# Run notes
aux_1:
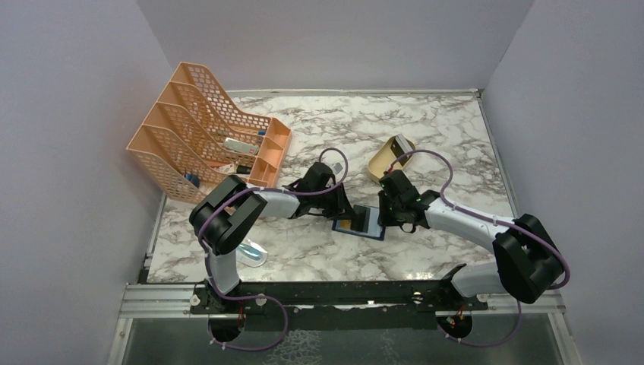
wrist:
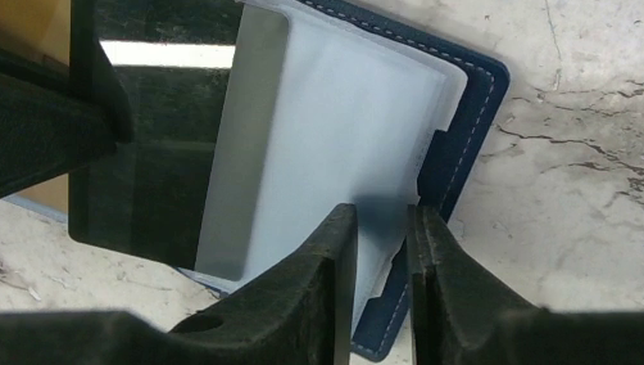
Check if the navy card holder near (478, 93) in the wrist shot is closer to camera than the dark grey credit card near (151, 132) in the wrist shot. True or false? True.
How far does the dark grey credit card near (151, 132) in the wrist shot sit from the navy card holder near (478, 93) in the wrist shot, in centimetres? I'd say 9.0 centimeters.
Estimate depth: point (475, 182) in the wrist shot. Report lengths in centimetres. 15.1 centimeters or so.
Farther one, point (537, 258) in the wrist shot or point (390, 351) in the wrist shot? point (390, 351) in the wrist shot
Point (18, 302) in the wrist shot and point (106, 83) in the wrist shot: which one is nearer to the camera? Point (106, 83) in the wrist shot sits closer.
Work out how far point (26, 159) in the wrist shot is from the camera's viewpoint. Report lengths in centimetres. About 14.6 centimeters from the camera.
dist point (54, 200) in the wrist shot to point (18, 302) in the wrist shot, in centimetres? Looks like 7.0 centimeters.
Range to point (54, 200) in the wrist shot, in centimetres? Maybe 18.5 centimeters.
